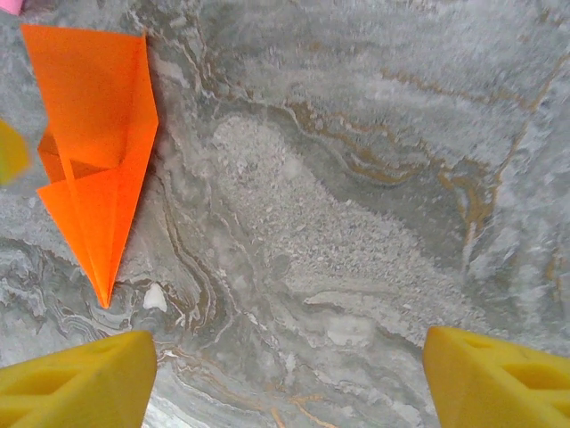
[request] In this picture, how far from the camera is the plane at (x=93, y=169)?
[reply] That's 25.4 centimeters.
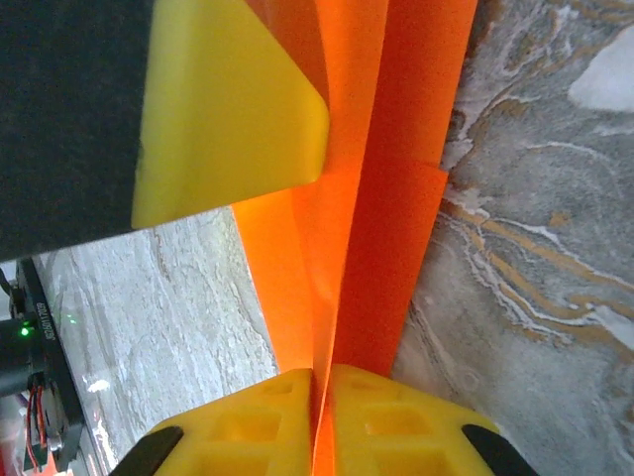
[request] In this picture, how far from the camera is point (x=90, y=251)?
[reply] That's 24.0 centimeters.
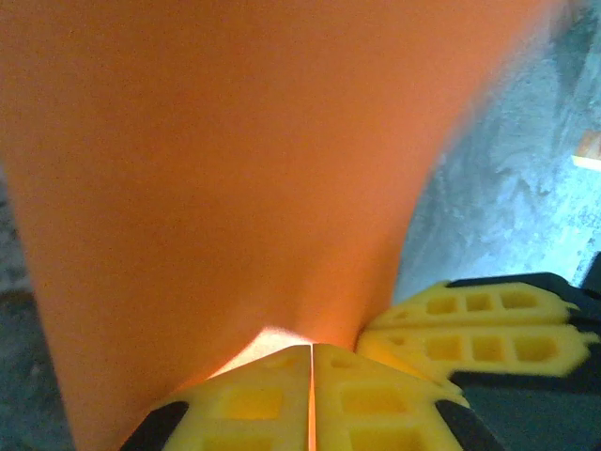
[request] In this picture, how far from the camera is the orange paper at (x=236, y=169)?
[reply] That's 6.7 centimeters.
